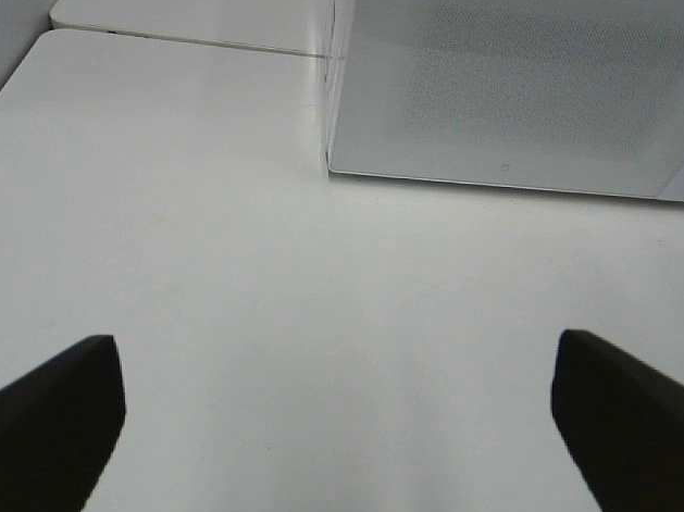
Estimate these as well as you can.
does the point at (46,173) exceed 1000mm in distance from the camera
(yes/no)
no

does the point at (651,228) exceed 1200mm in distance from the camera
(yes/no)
no

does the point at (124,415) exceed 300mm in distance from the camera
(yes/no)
no

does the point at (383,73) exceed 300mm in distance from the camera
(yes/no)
yes

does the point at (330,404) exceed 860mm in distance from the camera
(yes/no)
no

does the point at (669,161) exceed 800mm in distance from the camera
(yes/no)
no

